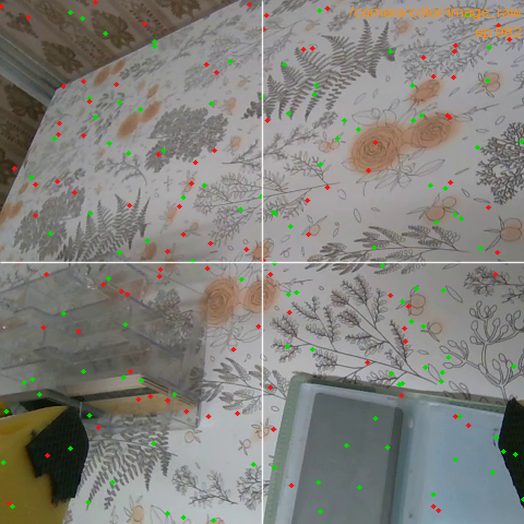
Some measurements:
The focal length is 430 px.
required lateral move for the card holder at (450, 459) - right
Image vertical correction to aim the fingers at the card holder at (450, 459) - down
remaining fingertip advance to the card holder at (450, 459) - 8.0 cm
